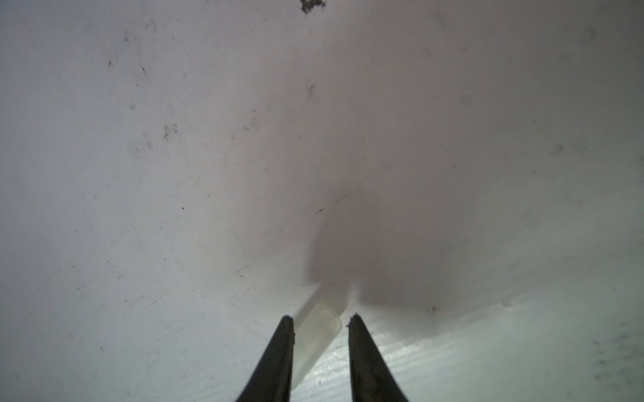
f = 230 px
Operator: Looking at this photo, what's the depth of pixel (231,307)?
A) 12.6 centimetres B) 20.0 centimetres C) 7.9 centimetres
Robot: A)
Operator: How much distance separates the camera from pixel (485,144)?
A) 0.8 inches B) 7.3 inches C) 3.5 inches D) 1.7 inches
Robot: C)
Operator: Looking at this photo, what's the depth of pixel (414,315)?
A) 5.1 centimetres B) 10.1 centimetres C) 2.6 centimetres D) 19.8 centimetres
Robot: B)
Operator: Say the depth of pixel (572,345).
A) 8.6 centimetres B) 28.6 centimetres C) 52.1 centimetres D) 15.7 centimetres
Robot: A)
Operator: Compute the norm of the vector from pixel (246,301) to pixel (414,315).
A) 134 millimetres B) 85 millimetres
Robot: B)
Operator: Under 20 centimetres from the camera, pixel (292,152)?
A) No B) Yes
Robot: B)
